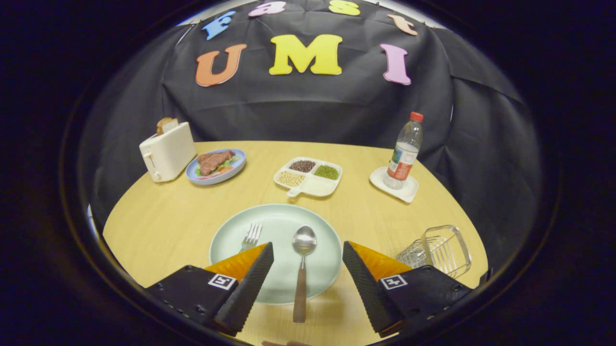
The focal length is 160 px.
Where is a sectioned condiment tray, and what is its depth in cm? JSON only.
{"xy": [317, 186], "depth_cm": 36.9}
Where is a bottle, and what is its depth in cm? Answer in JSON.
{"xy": [411, 132], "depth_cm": 29.6}
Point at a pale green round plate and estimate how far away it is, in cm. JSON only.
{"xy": [281, 217], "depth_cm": 27.5}
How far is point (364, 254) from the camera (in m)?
0.110
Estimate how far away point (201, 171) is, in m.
0.352
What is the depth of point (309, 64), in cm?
54.9
